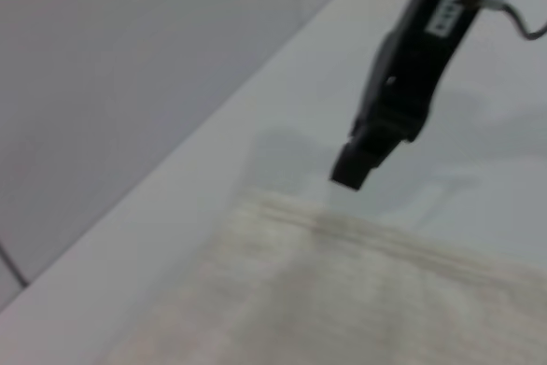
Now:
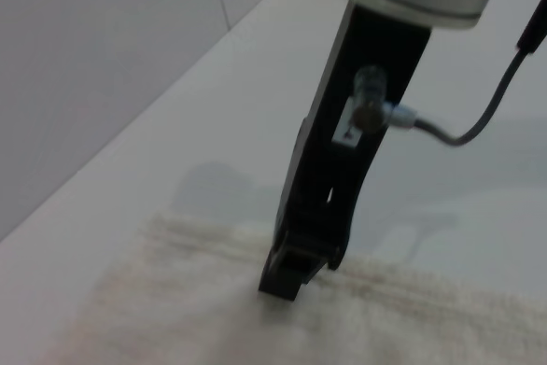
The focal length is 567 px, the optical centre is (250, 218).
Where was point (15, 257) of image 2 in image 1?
[129, 218]
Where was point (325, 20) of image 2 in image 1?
[385, 25]
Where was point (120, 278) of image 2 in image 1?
[219, 240]
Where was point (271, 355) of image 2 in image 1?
[346, 304]
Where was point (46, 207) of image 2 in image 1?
[149, 179]
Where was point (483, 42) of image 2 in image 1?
[526, 56]
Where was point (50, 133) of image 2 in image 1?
[157, 118]
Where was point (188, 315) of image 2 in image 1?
[277, 271]
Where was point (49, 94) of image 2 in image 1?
[159, 86]
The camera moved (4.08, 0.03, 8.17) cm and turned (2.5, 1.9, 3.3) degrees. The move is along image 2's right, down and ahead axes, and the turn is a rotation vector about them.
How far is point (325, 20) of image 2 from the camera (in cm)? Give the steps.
In image 1: (385, 25)
Lens distortion: small
Corrected for the turn = (385, 25) rotated by (-2.5, -1.9, -3.3) degrees = (353, 47)
Shift in x = 353 - 325 = 28 px
Pixels from centre = 353 - 250 = 103 px
Depth = (focal length * move right - pixels from centre * move ahead) / shift = (567 * 4.08 - 103 * 8.17) / 28 = (2313.36 - 841.51) / 28 = 1471.85 / 28 = 52.6 cm
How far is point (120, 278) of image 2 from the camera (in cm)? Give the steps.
In image 1: (219, 240)
Lens distortion: small
Corrected for the turn = (219, 240) rotated by (-2.5, -1.9, -3.3) degrees = (202, 267)
Shift in x = 202 - 120 = 82 px
Pixels from centre = 202 - 250 = -48 px
Depth = (focal length * move right - pixels from centre * move ahead) / shift = (567 * 4.08 - (-48) * 8.17) / 82 = (2313.36 - (-392.16)) / 82 = 2705.52 / 82 = 33.0 cm
